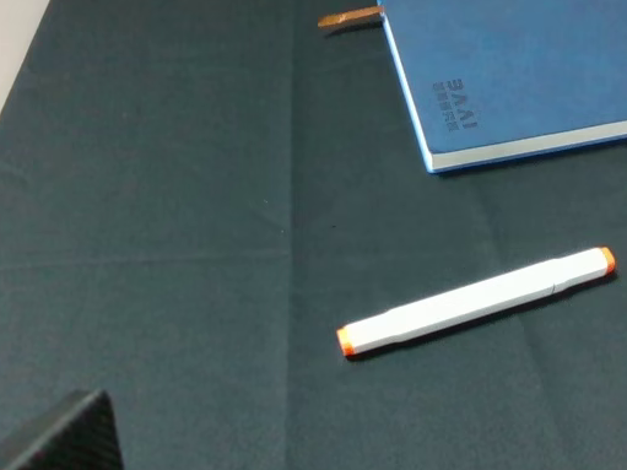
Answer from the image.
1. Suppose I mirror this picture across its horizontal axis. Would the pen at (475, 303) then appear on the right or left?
right
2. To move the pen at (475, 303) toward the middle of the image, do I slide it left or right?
left
